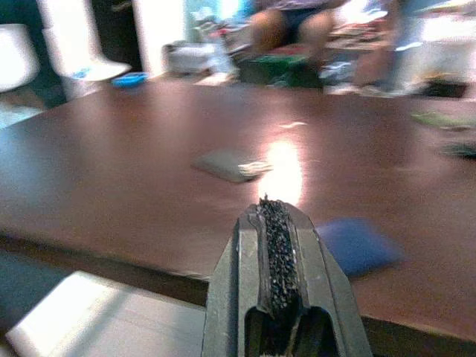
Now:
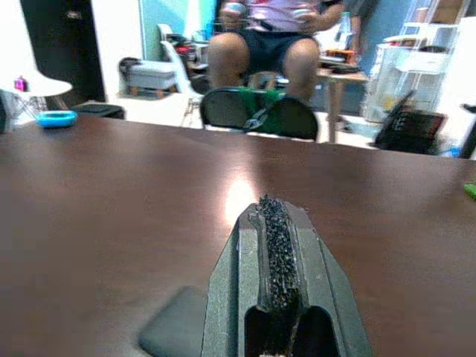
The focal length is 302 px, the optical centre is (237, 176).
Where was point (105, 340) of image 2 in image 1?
[173, 168]
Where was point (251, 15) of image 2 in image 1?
out of view
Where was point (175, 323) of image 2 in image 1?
[208, 164]
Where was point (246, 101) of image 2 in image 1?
[269, 66]
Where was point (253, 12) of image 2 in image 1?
out of view
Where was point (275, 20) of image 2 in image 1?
out of view
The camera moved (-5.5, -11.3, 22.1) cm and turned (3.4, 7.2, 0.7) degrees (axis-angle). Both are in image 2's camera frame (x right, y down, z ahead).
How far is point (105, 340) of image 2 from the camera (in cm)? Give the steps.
Same point in image 1: (173, 168)
Lens distortion: small
Without the rotation = (173, 168) rotated by (-3.4, -7.2, -0.7) degrees = (132, 187)
Disparity in y = 187 - 340 = -153 px
Pixels from centre = 187 - 176 = 11 px
Depth = (focal length * move down - pixels from centre * move ahead) / disparity = (302 * (-11.3) - 11 * 22.1) / (-153) = (-3412.6 - 243.1) / (-153) = -3655.7 / (-153) = 23.9 cm
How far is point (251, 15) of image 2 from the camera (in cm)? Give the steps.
Same point in image 1: out of view, so can't triangulate
Estimated depth ~ 127.6 cm
